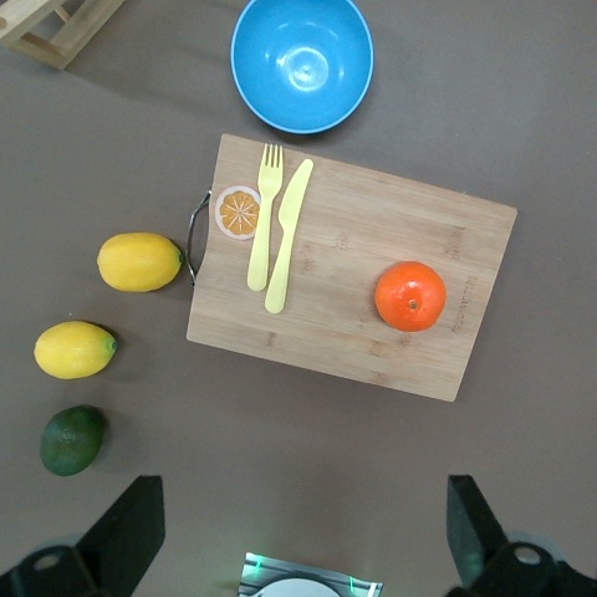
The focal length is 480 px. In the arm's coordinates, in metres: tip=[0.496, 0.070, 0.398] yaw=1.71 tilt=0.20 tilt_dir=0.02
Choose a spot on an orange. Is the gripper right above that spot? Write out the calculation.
Orange: pixel (411, 297)
Spot straight below the gripper: (335, 260)
Offset right in the picture ≈ 0.078 m
Offset up in the picture ≈ -0.029 m
Picture right, in the arm's axes = (cos(yaw), sin(yaw)) = (cos(1.71), sin(1.71)) = (-0.139, 0.990)
Picture up, in the arm's axes = (-sin(yaw), cos(yaw)) = (-0.990, -0.139)
Move = offset right * picture right + offset up * picture up = 0.078 * (-0.139, 0.990) + (-0.029) * (-0.990, -0.139) = (0.018, 0.081) m
New position = tip + move = (0.496, 0.070) + (0.018, 0.081) = (0.514, 0.151) m
Length of the move = sqrt(0.018^2 + 0.081^2) = 0.083 m
Lined up (within 0.02 m)? 0.083 >= 0.02, so no
